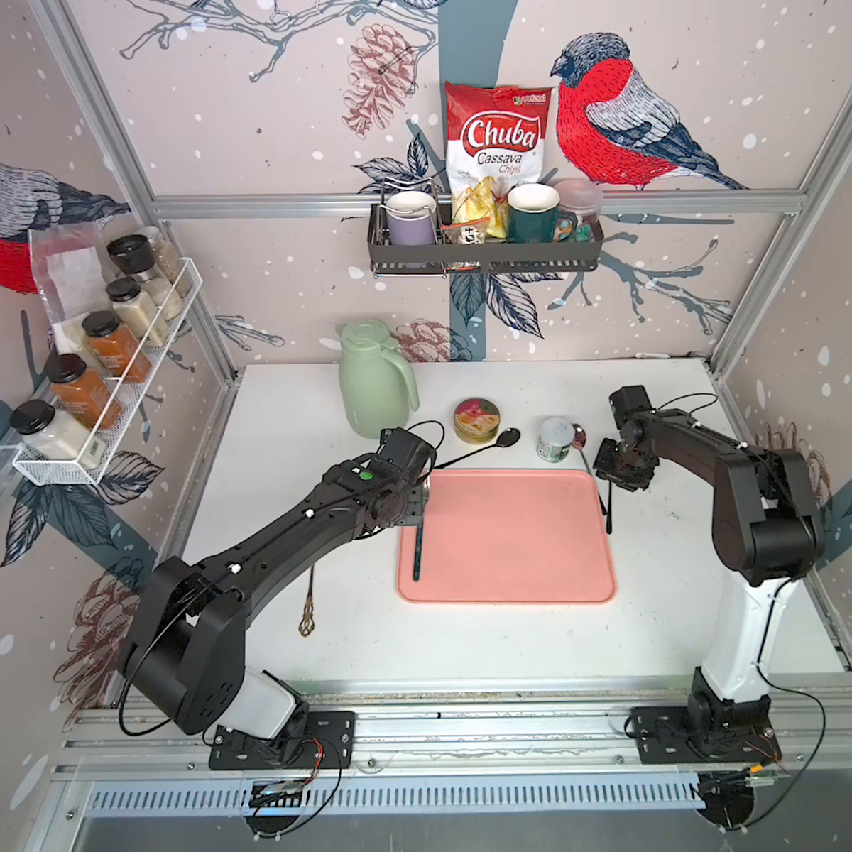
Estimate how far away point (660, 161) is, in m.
0.934
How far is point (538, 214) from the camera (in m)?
0.822
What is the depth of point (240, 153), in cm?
90.0
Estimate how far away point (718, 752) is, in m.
0.686
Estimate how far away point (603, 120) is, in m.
0.879
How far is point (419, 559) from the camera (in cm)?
91.9
